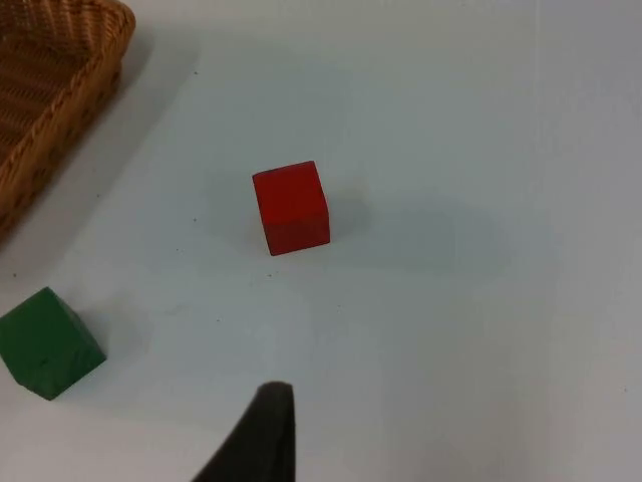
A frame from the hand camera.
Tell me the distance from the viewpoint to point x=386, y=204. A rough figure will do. around 504 millimeters
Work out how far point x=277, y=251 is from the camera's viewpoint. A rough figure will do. around 479 millimeters
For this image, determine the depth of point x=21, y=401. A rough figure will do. around 439 millimeters
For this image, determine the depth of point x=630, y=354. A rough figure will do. around 434 millimeters
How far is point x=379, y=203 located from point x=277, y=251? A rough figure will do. around 96 millimeters
